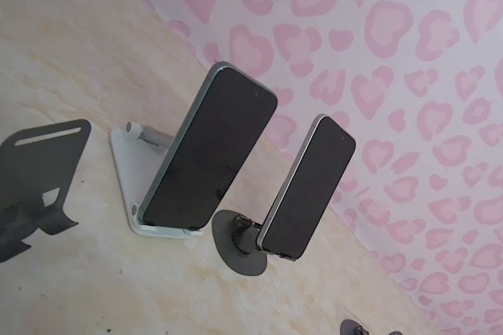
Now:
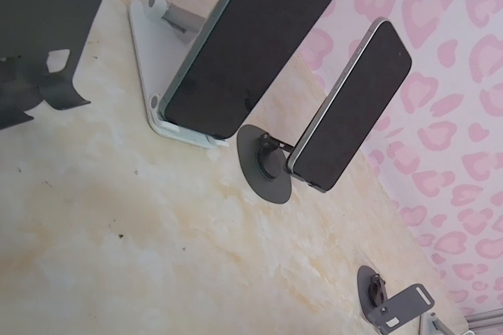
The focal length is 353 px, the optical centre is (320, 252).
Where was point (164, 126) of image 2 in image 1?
[143, 228]
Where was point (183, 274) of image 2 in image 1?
out of view
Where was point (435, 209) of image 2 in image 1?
[413, 255]
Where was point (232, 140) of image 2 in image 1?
[206, 228]
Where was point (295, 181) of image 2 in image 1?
[268, 254]
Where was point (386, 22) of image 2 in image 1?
[326, 117]
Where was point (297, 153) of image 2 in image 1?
[264, 232]
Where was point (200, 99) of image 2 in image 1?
[174, 201]
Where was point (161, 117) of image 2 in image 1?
[140, 221]
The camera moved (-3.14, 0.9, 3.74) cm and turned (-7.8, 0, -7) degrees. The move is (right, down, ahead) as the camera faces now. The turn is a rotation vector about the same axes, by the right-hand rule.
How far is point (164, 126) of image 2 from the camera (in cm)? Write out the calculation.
In image 1: (143, 228)
Lens distortion: small, but non-square pixels can throw off triangulation
Estimated depth ≈ 26.4 cm
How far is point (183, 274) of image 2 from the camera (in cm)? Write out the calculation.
In image 1: out of view, so can't triangulate
Estimated depth ≈ 26.2 cm
